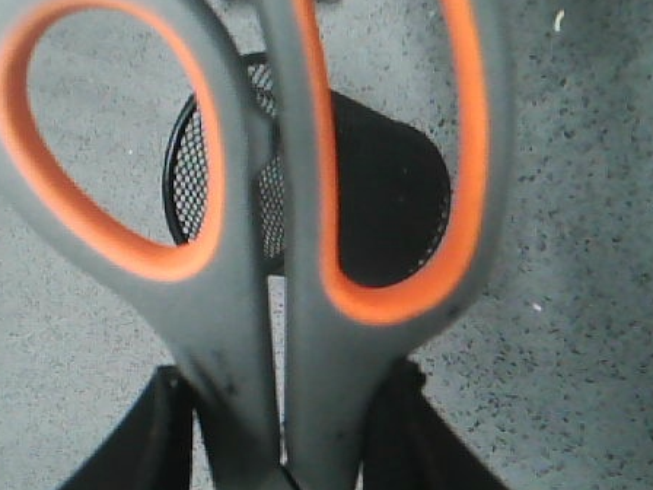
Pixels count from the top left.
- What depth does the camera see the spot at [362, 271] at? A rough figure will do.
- 34 cm.
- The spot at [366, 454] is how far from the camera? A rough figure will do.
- 11 cm.
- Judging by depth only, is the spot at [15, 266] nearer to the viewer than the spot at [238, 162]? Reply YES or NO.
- NO.
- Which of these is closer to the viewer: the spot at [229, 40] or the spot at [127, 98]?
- The spot at [229, 40].
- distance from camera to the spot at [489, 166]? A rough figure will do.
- 10 cm.
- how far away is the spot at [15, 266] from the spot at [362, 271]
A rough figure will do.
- 31 cm.
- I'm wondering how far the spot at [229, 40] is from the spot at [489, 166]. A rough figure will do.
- 4 cm.
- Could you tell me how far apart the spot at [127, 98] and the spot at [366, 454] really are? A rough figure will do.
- 41 cm.
